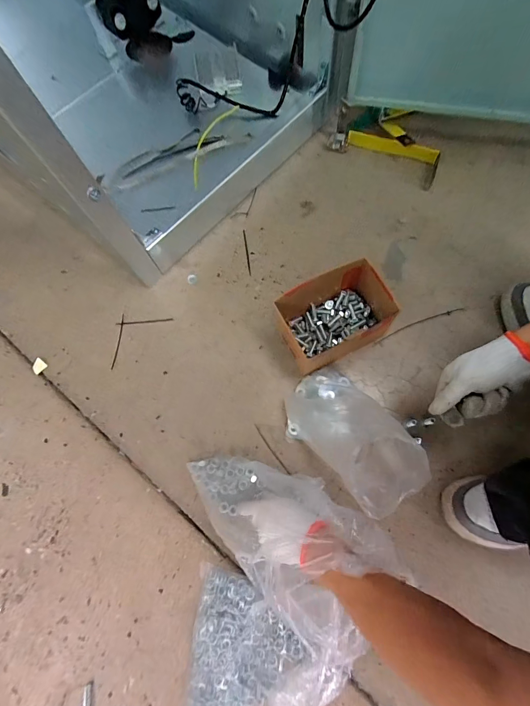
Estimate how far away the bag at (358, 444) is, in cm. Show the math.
Edges: (299, 382), (413, 495)
Actual span ≈ 26.4 cm
Span in the image = √((413 - 299)² + (495 - 382)²) = 161 px
Focal length ≈ 340 px
Depth = focal length · actual span / span in the image = 340 · 26.4 / 161 = 55.8 cm
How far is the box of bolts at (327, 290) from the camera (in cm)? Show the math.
Edges: (284, 339), (388, 287)
Actual span ≈ 21.2 cm
Span in the image = √((388 - 284)² + (339 - 287)²) = 116 px
Depth = focal length · actual span / span in the image = 340 · 21.2 / 116 = 62.1 cm
